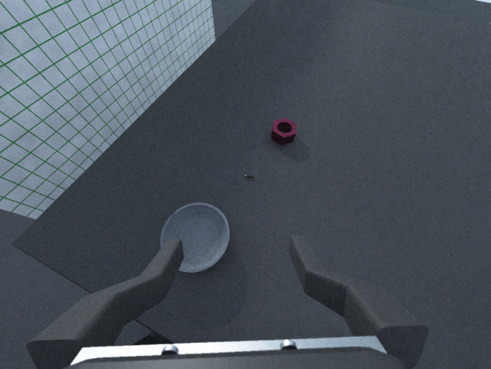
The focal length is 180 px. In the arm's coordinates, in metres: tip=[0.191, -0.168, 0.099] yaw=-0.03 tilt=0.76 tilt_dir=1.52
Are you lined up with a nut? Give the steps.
Nut: at (284, 127)
Spot straight below the gripper: (238, 262)
Error right in the image ~ 0.083 m
Error up in the image ~ 0.215 m
Image right, in the arm's axes = (cos(yaw), sin(yaw)) = (cos(-0.03), sin(-0.03)) = (1.000, -0.030)
Image up, in the arm's axes = (-sin(yaw), cos(yaw)) = (0.030, 1.000)
Move = error right * image right + error up * image up = 0.083 * (1.000, -0.030) + 0.215 * (0.030, 1.000) = (0.089, 0.213) m
New position = tip + move = (0.191, -0.168) + (0.089, 0.213) = (0.280, 0.045) m
Length of the move = sqrt(0.089**2 + 0.213**2) = 0.231 m
Lined up (within 0.02 m)? 0.231 >= 0.02, so no
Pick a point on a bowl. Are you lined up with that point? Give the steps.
Bowl: at (198, 235)
Spot straight below the gripper: (238, 262)
Error right in the image ~ -0.052 m
Error up in the image ~ 0.033 m
Image right, in the arm's axes = (cos(yaw), sin(yaw)) = (cos(-0.03), sin(-0.03)) = (1.000, -0.030)
Image up, in the arm's axes = (-sin(yaw), cos(yaw)) = (0.030, 1.000)
Move = error right * image right + error up * image up = -0.052 * (1.000, -0.030) + 0.033 * (0.030, 1.000) = (-0.051, 0.035) m
New position = tip + move = (0.191, -0.168) + (-0.051, 0.035) = (0.140, -0.133) m
Length of the move = sqrt((-0.051)**2 + 0.035**2) = 0.062 m
Lined up (within 0.02 m)? 0.062 >= 0.02, so no
